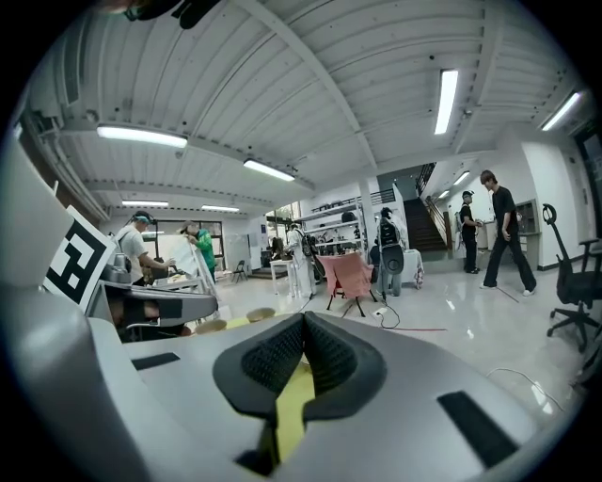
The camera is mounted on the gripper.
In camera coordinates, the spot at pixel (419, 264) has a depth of 2.1 m.
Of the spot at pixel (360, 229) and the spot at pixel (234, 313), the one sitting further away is the spot at pixel (360, 229).
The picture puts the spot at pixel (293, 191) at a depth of 4.8 m.
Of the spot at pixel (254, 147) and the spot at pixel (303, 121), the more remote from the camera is the spot at pixel (254, 147).
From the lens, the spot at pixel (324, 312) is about 2.1 m away.
